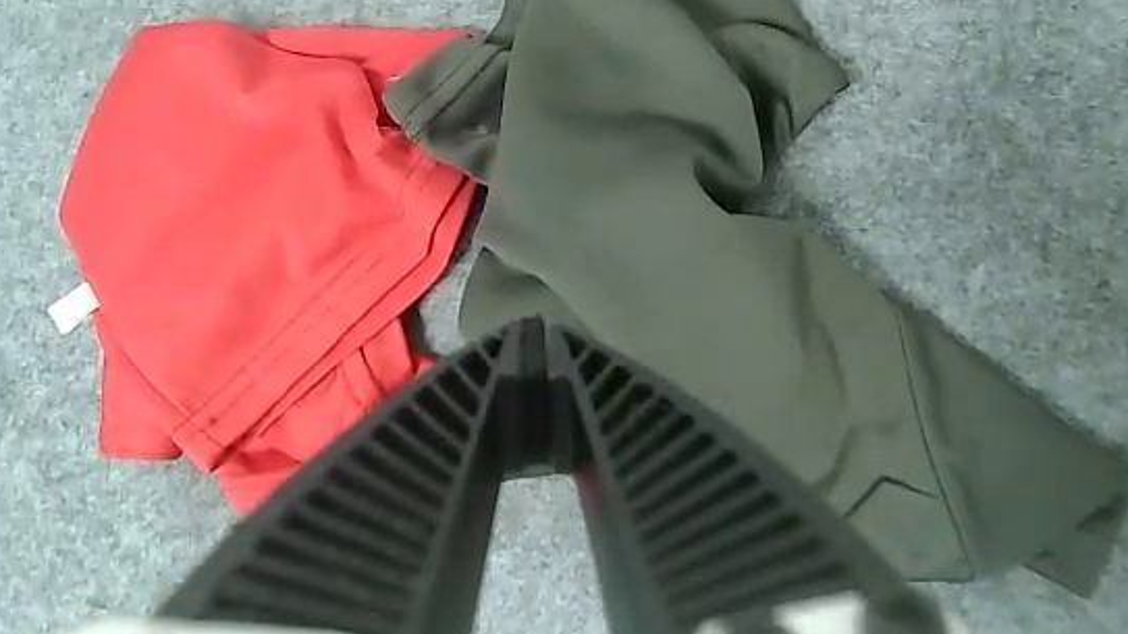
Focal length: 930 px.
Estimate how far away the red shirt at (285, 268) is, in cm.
34.3
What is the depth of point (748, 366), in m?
0.273
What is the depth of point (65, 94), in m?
0.406
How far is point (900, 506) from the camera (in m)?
0.289
